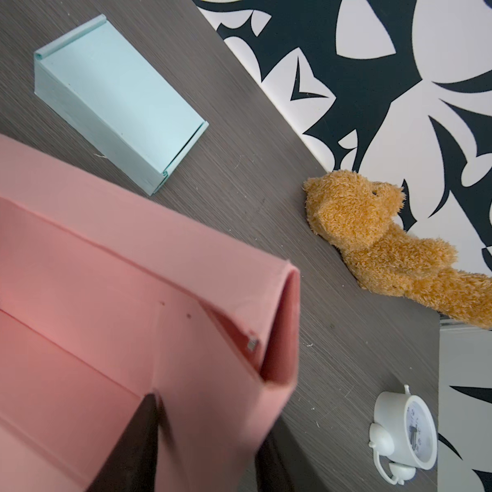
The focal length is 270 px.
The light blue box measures 4.2in across.
